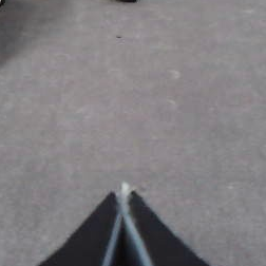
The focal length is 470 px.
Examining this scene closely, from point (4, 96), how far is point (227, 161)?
18.5 cm

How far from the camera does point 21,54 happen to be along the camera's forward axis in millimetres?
446

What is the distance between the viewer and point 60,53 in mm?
455

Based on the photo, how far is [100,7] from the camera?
1.821ft

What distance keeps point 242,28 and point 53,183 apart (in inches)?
12.63

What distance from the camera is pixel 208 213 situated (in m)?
0.30

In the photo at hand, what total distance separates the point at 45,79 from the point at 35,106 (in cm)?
4.2

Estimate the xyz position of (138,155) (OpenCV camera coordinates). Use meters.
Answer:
(0.004, 0.016, 0.339)

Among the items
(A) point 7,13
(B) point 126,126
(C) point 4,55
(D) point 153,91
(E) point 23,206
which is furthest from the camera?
(A) point 7,13

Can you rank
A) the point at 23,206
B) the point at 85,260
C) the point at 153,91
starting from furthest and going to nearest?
the point at 153,91, the point at 23,206, the point at 85,260

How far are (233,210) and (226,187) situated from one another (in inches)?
0.83

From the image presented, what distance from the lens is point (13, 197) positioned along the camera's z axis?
296 mm

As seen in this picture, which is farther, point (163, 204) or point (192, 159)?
point (192, 159)

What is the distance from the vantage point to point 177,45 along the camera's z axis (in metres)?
0.49

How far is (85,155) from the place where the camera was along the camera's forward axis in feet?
1.09

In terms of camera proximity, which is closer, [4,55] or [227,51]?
[4,55]

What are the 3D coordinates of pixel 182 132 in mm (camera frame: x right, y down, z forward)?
(38, 0, 365)

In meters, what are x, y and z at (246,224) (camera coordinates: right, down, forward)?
(0.069, 0.055, 0.294)

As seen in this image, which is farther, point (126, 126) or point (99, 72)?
point (99, 72)

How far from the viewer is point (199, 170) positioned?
0.33 meters

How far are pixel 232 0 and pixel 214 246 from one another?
1.352 feet

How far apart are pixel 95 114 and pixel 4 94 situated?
0.08m

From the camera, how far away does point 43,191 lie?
302 millimetres
